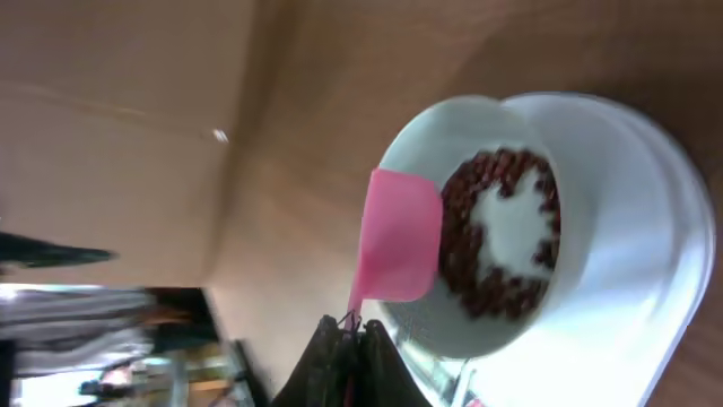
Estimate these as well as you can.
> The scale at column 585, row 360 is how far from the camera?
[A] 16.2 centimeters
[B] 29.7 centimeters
A
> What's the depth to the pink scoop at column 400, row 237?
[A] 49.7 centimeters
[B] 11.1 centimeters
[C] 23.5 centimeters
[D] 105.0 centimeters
B
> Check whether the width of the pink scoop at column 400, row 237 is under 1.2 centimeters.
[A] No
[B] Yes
A
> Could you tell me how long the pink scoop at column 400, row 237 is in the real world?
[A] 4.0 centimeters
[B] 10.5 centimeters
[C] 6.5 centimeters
A
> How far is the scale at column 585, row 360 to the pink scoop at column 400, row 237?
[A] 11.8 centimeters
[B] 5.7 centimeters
A
